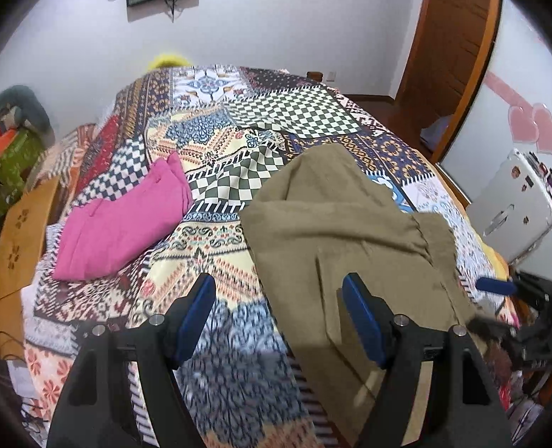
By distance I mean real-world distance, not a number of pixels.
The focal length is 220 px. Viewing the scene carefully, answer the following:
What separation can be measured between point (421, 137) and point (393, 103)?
0.79 metres

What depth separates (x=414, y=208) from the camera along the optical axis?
0.29 m

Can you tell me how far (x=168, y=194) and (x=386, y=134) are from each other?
1.345 feet

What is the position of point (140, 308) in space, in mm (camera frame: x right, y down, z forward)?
(-121, 76, 158)

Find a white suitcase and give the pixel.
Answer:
(516, 204)

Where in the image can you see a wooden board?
[22, 233]

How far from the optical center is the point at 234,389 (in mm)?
120

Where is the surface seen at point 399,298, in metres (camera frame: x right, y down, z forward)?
(0.088, 0.054, 0.131)

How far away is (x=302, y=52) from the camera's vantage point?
1.20 m

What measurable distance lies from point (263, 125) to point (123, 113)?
0.38m

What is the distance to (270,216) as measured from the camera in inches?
7.18

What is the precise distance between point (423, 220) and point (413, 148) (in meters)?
1.62

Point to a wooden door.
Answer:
[448, 56]

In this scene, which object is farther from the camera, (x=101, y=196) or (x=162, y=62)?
(x=162, y=62)

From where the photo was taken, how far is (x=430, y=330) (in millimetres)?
63

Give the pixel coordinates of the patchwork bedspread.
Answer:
(221, 169)

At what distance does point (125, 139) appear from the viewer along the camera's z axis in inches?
13.62

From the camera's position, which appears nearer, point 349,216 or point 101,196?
point 349,216

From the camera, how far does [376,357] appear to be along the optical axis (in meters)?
0.06

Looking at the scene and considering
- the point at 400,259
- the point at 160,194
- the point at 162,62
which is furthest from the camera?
the point at 162,62

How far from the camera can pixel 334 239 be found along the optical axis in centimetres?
16.5
